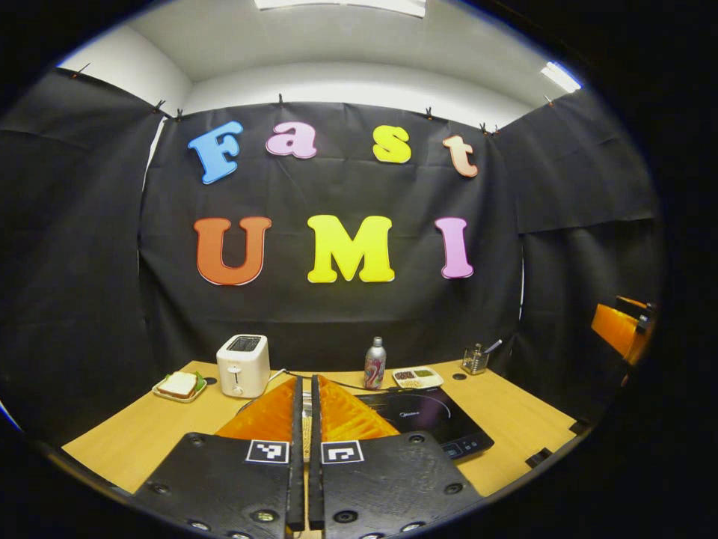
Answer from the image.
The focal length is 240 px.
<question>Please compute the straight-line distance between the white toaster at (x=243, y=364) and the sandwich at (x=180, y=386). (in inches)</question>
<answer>8.0 inches</answer>
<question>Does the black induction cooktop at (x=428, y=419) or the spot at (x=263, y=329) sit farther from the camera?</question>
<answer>The spot at (x=263, y=329)</answer>
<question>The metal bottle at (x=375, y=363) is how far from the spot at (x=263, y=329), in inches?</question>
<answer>17.5 inches</answer>
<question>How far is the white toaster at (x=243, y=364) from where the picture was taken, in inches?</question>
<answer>19.5 inches</answer>
